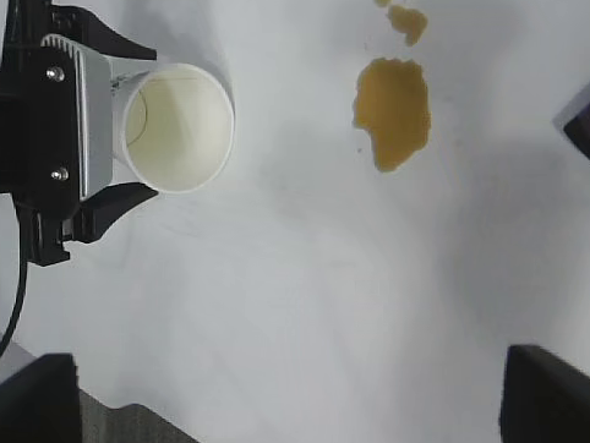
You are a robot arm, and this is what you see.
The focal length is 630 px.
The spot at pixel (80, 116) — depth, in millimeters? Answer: Roughly 264 millimeters from the viewpoint.
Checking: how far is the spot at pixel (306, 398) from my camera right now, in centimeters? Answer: I'd say 40.0 centimeters.
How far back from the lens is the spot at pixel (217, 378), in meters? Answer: Approximately 0.451 meters.
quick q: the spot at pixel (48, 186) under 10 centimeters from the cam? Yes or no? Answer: no
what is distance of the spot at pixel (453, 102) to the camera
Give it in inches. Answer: That's 13.3 inches.
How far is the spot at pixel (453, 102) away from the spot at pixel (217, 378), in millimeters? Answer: Straight line: 253 millimeters.
